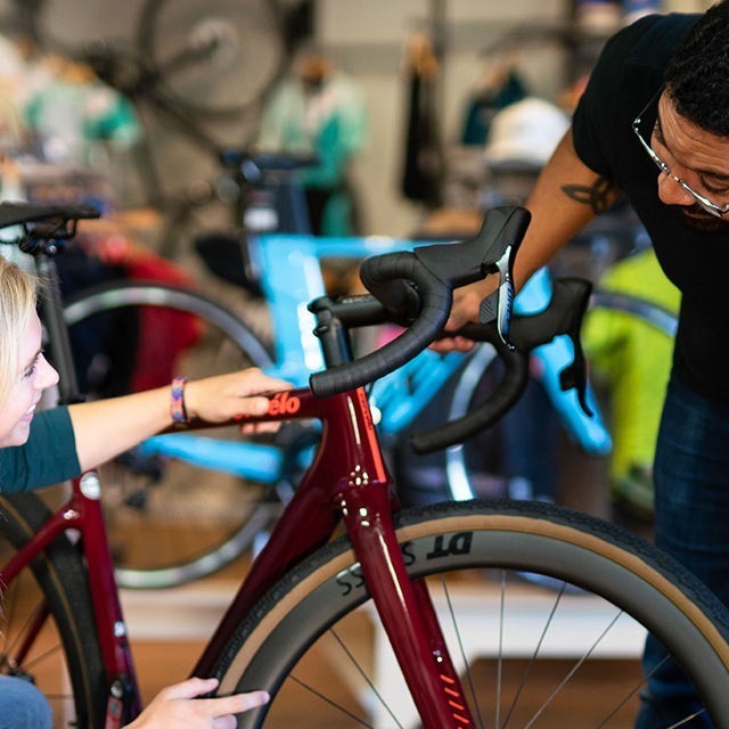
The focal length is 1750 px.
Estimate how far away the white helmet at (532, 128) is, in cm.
516.4
